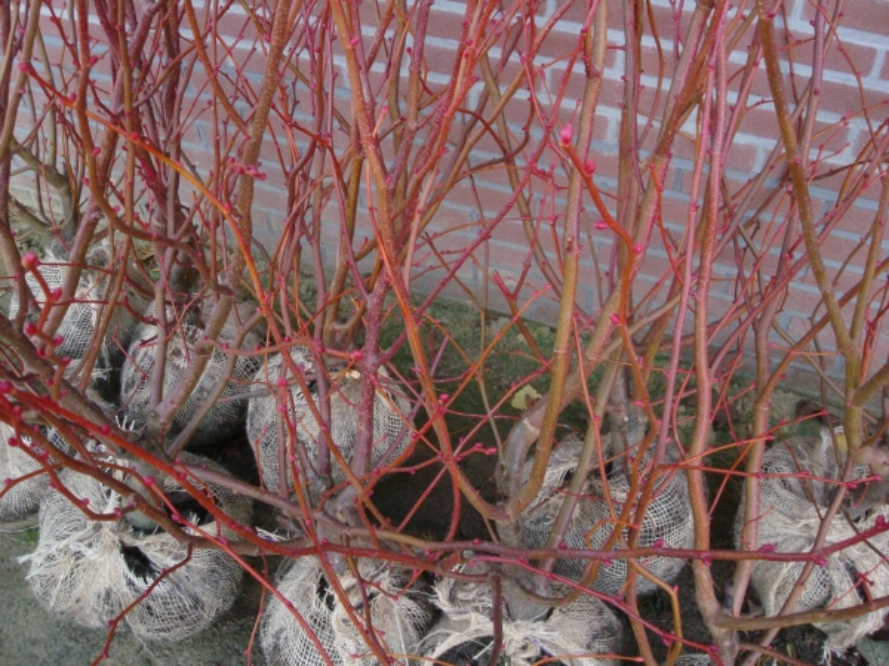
The spot at (799, 490) sits 1.60 meters from the camera.
The burlap root ball at pixel (132, 561) lies at roughly 1.59 meters from the camera.
Of the spot at (861, 82) and the spot at (228, 450), the camera is closer to the spot at (861, 82).
The range from the camera to the spot at (2, 461) is 1.71 meters.
